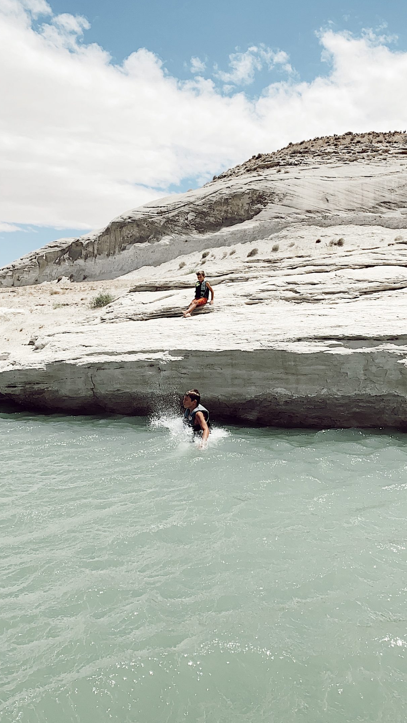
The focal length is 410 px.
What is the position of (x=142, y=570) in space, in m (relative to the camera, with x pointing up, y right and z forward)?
(-1.81, -0.53, 3.60)

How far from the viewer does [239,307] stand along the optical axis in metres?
9.02

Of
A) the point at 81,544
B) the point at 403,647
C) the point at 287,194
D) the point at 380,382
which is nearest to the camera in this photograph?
the point at 403,647

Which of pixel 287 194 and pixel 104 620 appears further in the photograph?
pixel 287 194

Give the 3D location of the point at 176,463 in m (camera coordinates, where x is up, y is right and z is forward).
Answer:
(-1.48, -0.39, 6.03)

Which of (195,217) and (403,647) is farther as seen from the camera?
(195,217)

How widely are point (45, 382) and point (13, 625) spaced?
6.14 m

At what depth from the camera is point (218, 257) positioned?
27.9 m

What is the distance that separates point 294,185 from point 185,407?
89.7 feet

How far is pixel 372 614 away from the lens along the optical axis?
120 inches

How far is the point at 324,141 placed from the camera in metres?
48.0

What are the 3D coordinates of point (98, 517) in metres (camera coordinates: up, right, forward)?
(-1.68, -1.13, 4.48)

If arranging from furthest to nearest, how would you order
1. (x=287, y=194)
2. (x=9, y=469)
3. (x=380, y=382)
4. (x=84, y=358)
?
(x=287, y=194)
(x=84, y=358)
(x=380, y=382)
(x=9, y=469)

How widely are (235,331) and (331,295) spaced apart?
2257 millimetres

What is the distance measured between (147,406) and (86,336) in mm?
2132

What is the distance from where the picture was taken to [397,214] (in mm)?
26265

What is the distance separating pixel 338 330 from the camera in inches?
284

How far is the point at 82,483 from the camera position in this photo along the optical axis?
5.36 meters

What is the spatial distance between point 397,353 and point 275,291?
10.8ft

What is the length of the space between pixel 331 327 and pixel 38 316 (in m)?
12.4

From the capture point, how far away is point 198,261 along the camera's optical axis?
1123 inches

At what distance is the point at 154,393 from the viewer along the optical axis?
8141mm

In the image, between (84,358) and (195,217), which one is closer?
(84,358)
